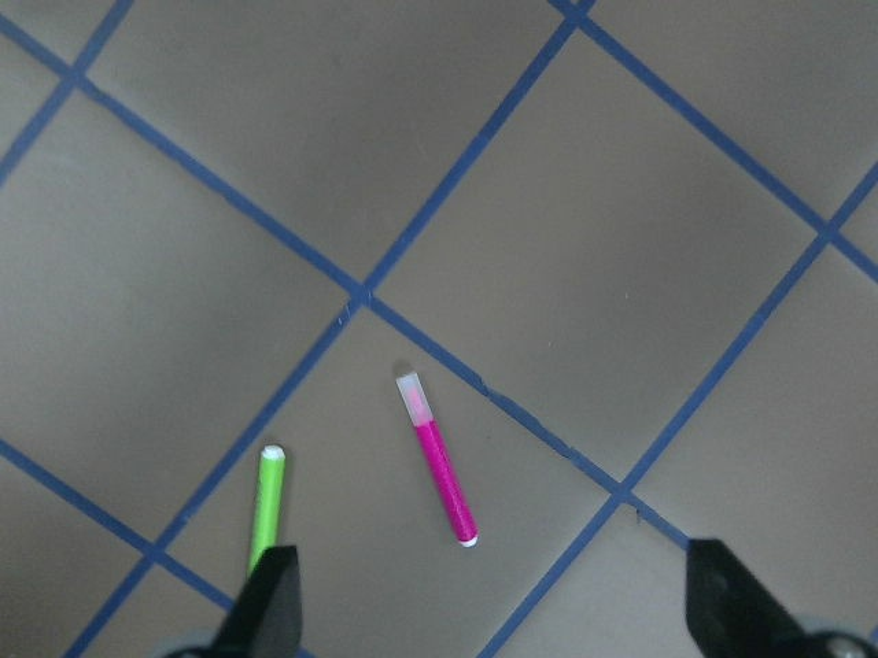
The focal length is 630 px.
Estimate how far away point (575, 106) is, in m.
0.43
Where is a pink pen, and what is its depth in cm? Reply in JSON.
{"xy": [458, 513], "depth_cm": 45.3}
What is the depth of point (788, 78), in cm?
44.0
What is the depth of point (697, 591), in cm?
13.9
